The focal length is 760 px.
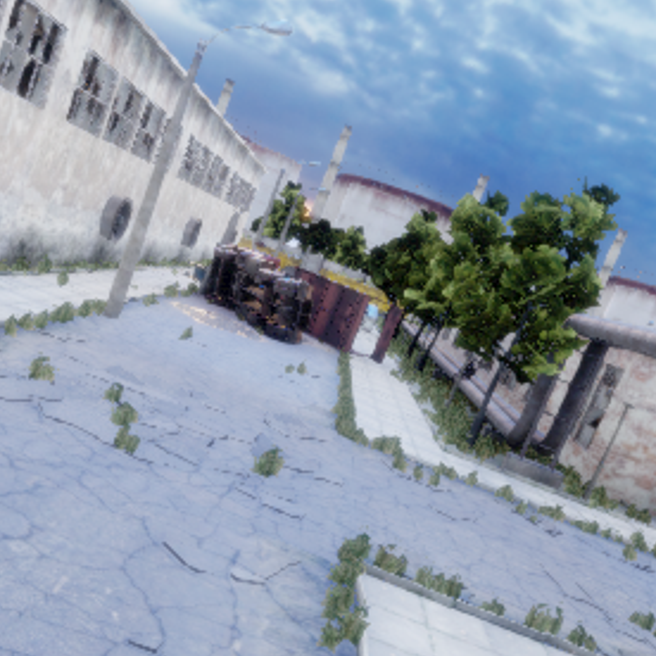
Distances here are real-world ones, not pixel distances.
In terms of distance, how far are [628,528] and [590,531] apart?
334 cm

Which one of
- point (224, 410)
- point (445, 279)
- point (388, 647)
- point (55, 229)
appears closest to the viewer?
point (388, 647)

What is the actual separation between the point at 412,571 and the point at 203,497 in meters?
3.64

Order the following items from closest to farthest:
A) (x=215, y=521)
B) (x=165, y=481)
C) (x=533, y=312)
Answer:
(x=215, y=521)
(x=165, y=481)
(x=533, y=312)

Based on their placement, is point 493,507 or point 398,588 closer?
point 398,588

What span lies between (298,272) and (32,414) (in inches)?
1176

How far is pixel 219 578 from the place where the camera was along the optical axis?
948 centimetres

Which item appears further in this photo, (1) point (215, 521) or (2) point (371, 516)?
(2) point (371, 516)

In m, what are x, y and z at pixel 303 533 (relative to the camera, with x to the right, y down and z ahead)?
(-0.43, 3.38, 12.14)

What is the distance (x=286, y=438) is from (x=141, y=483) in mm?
6431

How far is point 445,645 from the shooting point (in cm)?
1015

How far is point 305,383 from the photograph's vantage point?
84.9 feet

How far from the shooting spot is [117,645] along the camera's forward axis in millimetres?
7240

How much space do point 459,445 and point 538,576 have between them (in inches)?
390

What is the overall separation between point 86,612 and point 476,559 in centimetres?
866

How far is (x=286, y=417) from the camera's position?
19.5 m

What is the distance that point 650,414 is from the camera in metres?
26.3

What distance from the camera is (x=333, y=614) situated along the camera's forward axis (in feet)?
29.2

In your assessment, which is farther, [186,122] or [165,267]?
[165,267]

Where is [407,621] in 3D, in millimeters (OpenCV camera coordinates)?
(1082, 4117, 10423)

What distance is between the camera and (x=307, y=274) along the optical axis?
41577 mm

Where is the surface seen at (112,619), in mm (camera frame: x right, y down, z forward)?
(-2264, 3070, 7651)

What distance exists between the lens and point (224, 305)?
38.6 metres
